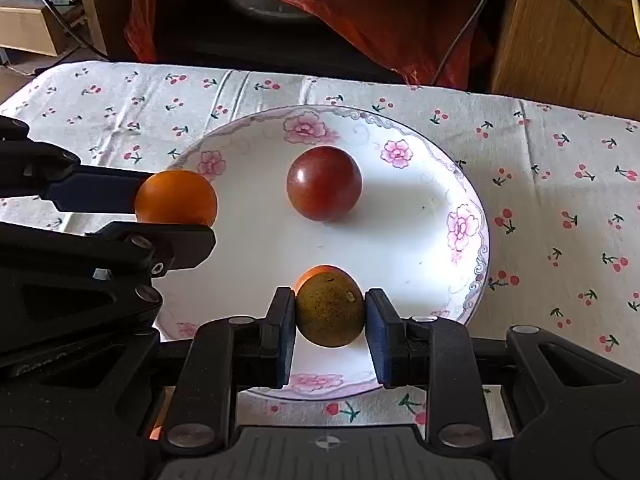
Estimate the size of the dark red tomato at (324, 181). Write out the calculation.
Real size ≈ 4.1 cm
Opposite edges: (324, 146), (324, 221)
Apparent size = 221 - 146 = 75 px
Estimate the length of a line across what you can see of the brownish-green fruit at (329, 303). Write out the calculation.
Real size ≈ 2.5 cm
Opposite edges: (329, 266), (330, 347)
Apparent size = √((330 - 329)² + (347 - 266)²) = 81 px
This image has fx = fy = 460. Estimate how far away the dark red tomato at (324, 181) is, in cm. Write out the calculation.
Distance = focal length × real size / apparent size = 460 × 4.1 / 75 = 25.1 cm
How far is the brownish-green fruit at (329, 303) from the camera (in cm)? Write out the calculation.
Distance = focal length × real size / apparent size = 460 × 2.5 / 81 = 14.2 cm
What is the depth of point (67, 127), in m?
0.326
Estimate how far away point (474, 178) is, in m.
0.293
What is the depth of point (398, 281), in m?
0.240
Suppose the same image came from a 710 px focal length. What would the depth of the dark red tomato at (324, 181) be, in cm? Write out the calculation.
Distance = focal length × real size / apparent size = 710 × 4.1 / 75 = 38.8 cm
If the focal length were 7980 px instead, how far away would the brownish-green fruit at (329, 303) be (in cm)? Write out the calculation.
Distance = focal length × real size / apparent size = 7980 × 2.5 / 81 = 246.3 cm
